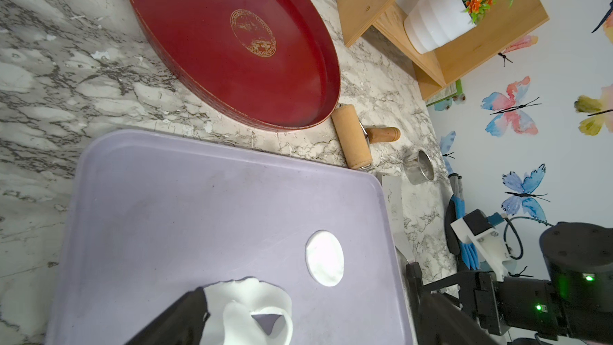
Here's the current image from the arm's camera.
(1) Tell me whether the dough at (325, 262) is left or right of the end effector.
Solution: right
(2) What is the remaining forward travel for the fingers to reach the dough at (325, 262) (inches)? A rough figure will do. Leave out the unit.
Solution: 6
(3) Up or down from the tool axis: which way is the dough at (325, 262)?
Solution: down
